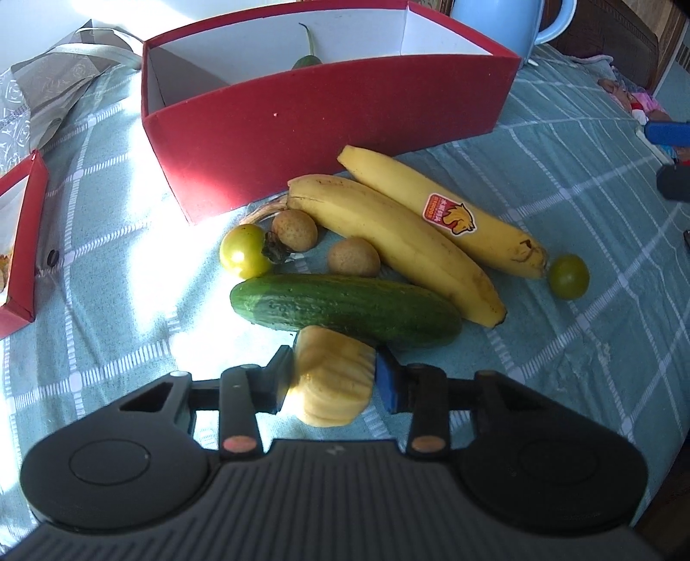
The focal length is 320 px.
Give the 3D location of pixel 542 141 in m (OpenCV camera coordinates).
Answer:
(0.246, -0.156, 0.297)

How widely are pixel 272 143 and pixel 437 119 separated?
0.144 m

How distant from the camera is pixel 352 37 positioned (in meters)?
0.307

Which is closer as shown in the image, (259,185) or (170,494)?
(170,494)

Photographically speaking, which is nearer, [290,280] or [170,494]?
[170,494]

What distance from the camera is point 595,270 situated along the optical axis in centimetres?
21.7

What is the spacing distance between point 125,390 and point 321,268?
14.8 cm

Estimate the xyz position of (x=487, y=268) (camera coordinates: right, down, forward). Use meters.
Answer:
(0.108, -0.004, 0.208)

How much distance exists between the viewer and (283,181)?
8.58 inches

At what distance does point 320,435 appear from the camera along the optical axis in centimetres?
15.6

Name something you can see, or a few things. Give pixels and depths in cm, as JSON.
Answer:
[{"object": "dark green cucumber", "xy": [345, 309], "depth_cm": 16.0}]

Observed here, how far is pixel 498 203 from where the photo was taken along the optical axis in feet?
0.791

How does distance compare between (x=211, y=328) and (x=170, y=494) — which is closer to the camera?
(x=170, y=494)

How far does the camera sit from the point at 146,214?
21.7cm

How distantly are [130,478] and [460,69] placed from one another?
11.18 inches

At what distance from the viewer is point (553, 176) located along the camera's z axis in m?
0.269

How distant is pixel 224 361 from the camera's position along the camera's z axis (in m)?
0.172

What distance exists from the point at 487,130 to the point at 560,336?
0.216 meters
